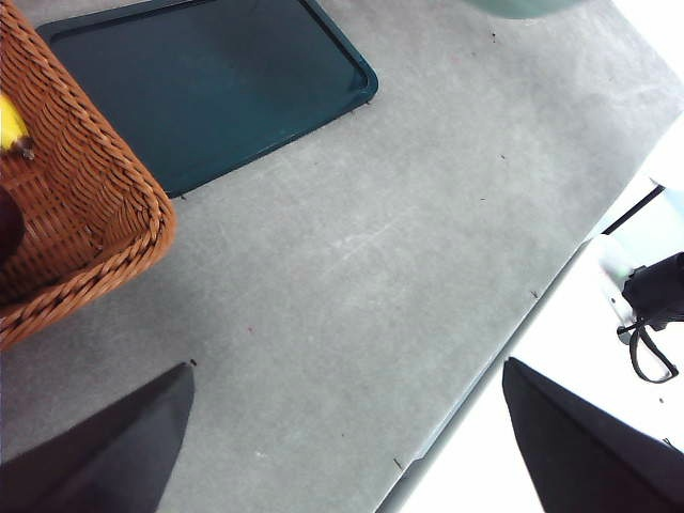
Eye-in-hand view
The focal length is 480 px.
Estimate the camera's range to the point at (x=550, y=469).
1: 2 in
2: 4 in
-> 2: 4 in
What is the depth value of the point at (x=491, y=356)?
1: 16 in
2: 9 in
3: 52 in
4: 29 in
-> 1: 16 in
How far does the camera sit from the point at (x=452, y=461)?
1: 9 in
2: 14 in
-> 2: 14 in
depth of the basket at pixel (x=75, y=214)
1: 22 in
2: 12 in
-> 2: 12 in
